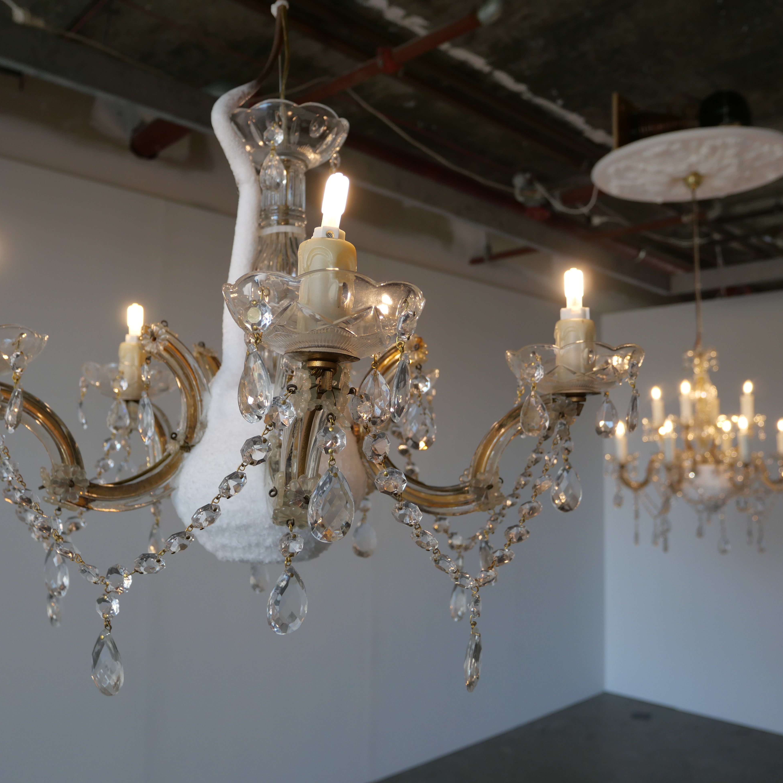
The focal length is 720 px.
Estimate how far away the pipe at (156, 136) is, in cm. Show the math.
Endpoints: (134, 153), (176, 123)
Real span ≈ 18.0 cm
Span in pixels = √((176 − 134)² + (153 − 123)²) = 52 px
Distance from the camera = focal length × real span ÷ span in pixels = 720 × 18.0 ÷ 52 = 249.2 cm
